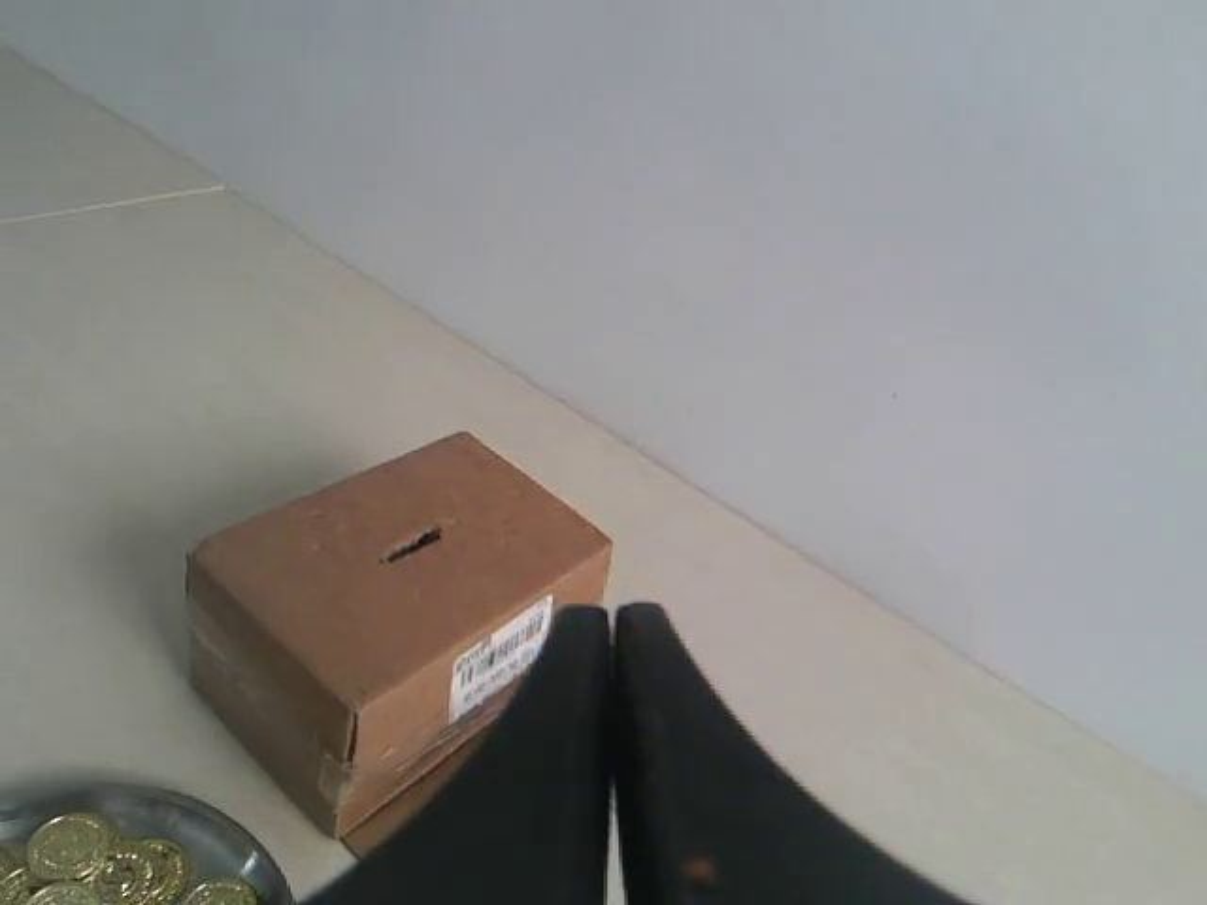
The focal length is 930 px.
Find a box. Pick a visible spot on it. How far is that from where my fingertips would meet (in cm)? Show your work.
Where the fingertips would meet: pixel (611, 675), depth ≈ 12.0 cm
Box: pixel (361, 604), depth ≈ 46.9 cm
Forward = object depth - fingertip depth = 46.9 - 12.0 = 34.9 cm
Right of the fingertips ≈ -12.1 cm
Down from the fingertips ≈ 6.2 cm
Total distance = sqrt(forward^2 + right^2 + down^2) = sqrt(34.9^2 + (-12.1)^2 + 6.2^2) = 37.5 cm
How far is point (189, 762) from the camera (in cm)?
49.0
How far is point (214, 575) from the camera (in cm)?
46.4
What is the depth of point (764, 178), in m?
0.673
